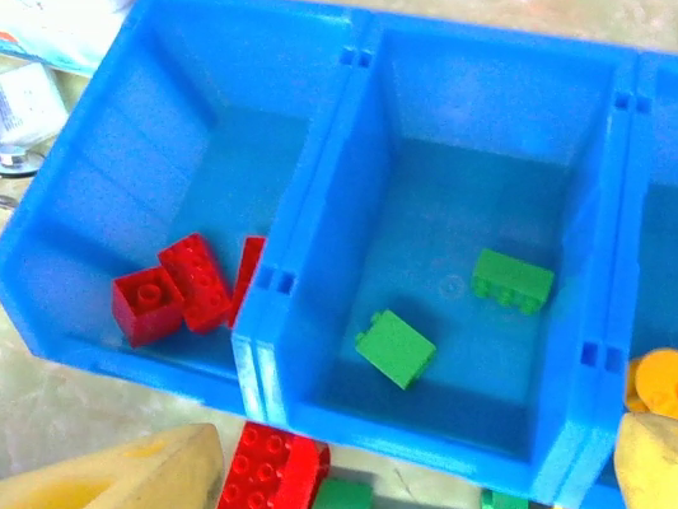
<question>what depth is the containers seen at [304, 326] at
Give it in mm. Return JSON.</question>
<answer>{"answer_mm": 258}</answer>
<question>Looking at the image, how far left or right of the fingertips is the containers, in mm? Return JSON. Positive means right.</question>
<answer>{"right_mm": -56}</answer>
